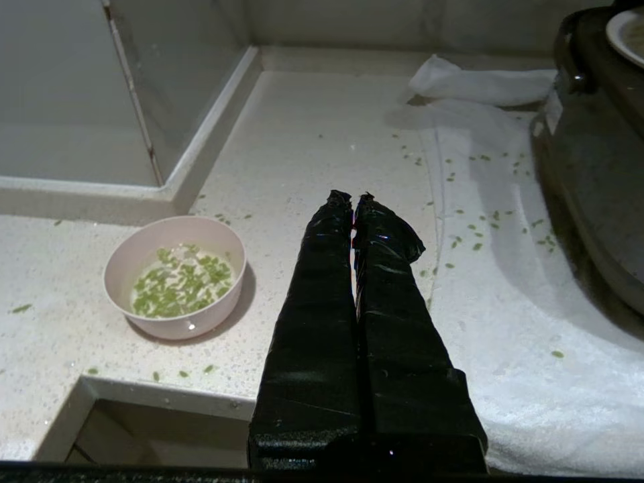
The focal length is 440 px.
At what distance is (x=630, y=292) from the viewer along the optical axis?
34.5 centimetres

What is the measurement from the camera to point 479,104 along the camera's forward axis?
640 millimetres

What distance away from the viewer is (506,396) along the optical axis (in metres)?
0.325

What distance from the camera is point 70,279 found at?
403 millimetres

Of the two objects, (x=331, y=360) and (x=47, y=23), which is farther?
(x=47, y=23)

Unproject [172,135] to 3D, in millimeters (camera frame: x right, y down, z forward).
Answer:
(-158, -112, 451)

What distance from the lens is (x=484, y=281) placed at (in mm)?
409

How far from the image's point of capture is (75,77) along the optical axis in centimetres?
36.4

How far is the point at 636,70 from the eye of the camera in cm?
35.6

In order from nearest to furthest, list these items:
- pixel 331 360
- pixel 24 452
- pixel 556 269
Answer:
pixel 331 360 → pixel 24 452 → pixel 556 269

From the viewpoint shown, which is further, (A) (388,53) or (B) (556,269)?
(A) (388,53)

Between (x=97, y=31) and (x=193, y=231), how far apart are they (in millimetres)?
180

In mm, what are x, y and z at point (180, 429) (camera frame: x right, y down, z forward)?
(-133, 176, 400)

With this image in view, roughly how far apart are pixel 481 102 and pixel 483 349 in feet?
1.374

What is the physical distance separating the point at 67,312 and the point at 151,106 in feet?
0.664

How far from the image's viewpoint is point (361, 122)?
0.625 m

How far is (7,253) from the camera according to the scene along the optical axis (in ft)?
1.396

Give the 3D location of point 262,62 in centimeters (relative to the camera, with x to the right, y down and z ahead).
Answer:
(-10.2, -30.7, 74.1)

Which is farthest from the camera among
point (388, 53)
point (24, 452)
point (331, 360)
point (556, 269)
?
point (388, 53)

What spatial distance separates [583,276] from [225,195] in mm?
376

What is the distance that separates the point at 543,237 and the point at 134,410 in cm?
42.5

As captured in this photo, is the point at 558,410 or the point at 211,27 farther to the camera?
the point at 211,27

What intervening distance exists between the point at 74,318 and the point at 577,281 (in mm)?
455
